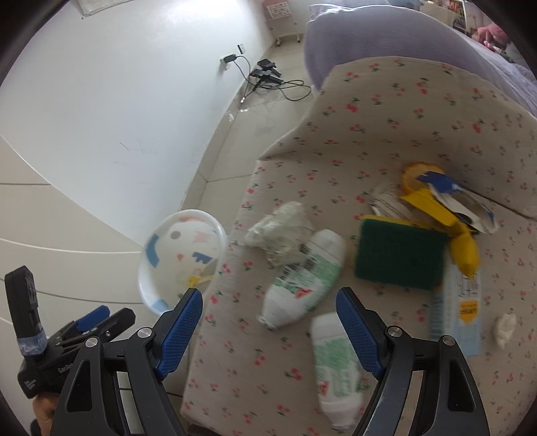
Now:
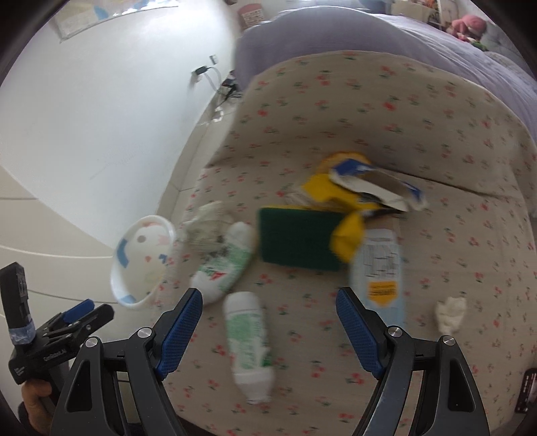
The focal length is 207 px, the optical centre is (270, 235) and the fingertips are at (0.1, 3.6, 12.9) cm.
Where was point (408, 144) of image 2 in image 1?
[483, 166]
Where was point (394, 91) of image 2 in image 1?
[481, 115]
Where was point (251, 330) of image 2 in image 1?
[347, 355]
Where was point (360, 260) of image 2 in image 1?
[454, 280]
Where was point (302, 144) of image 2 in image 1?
[383, 148]
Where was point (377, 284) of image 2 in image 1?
[465, 304]
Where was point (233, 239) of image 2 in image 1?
[321, 250]
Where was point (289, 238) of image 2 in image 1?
[393, 255]
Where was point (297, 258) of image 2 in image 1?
[396, 276]
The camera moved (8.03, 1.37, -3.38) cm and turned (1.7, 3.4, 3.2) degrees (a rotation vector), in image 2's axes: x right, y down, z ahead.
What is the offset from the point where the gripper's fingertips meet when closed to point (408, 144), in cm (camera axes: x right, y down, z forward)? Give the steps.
Same point in image 1: (483, 166)
Lens distortion: too large to triangulate
Estimated depth ≈ 18.3 cm
Right of the camera ≈ 16.0 cm
Down from the camera ≈ -10.6 cm
From the fingertips = (right, down, depth) - fingertips = (16.0, -10.6, 18.3) - (0.1, 3.6, 12.9) = (15.9, -14.2, 5.4) cm
Between the fingers? no
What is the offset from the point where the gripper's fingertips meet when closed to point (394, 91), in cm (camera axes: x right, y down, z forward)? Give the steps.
Same point in image 1: (481, 115)
Lens distortion: too large to triangulate
Estimated depth ≈ 14.7 cm
Right of the camera ≈ 13.0 cm
Down from the camera ≈ -15.1 cm
From the fingertips = (right, down, depth) - fingertips = (13.0, -15.1, 14.7) - (0.1, 3.6, 12.9) = (12.9, -18.7, 1.8) cm
Between the fingers? no
